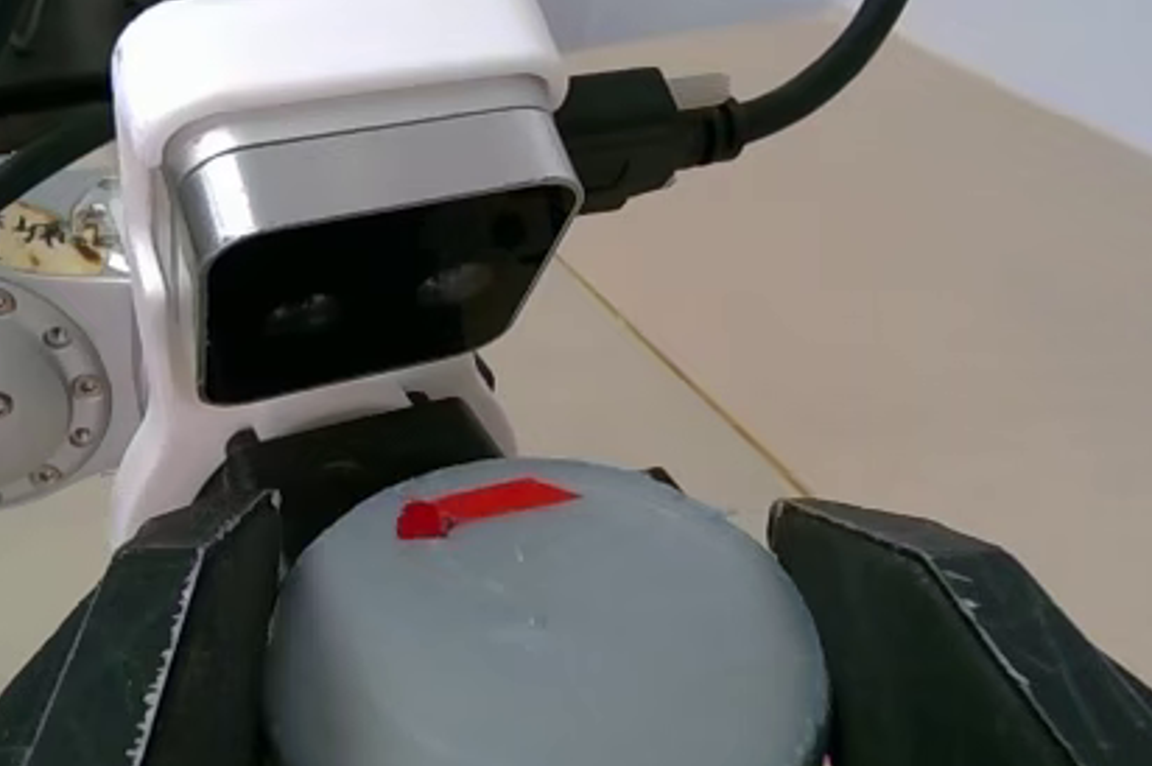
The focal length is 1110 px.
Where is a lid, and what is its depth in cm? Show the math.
Pixel: (543, 652)
Edge pixels: (267, 710), (826, 710)
Span in the image = 826 − 267 = 559 px
True span ≈ 4.4 cm
Depth = focal length × true span / span in the image = 1110 × 4.4 / 559 = 8.7 cm
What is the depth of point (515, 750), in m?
0.08
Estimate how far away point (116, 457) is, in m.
0.22
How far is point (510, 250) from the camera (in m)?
0.13
